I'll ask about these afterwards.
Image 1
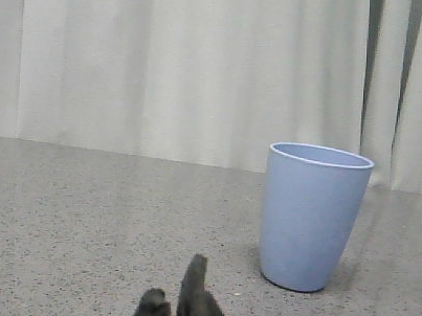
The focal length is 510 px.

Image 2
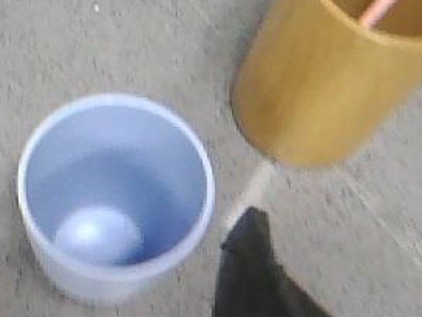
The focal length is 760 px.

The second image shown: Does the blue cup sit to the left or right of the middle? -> left
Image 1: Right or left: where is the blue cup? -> right
